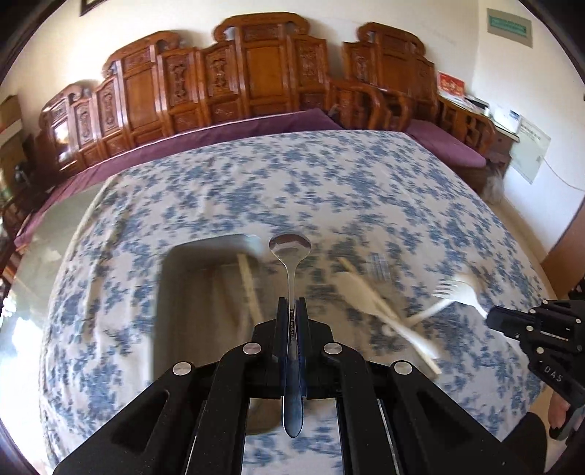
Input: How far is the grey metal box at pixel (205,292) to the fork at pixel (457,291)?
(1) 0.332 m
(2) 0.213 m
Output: 1
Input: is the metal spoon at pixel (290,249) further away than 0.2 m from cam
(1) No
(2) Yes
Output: 1
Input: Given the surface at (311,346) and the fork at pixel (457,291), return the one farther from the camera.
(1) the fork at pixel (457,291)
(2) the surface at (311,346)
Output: 1
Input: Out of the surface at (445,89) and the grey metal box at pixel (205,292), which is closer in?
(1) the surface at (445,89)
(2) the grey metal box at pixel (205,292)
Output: 2
